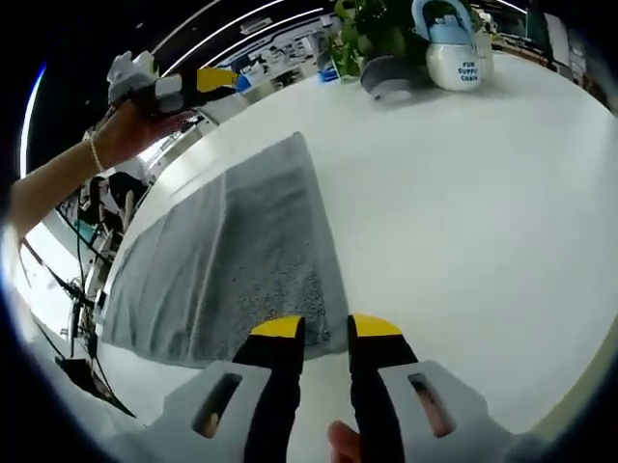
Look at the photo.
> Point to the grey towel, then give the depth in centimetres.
241,261, 20 cm
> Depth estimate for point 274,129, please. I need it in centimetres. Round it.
41 cm
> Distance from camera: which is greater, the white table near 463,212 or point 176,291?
point 176,291
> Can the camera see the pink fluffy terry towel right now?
no
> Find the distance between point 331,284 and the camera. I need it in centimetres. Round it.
15 cm
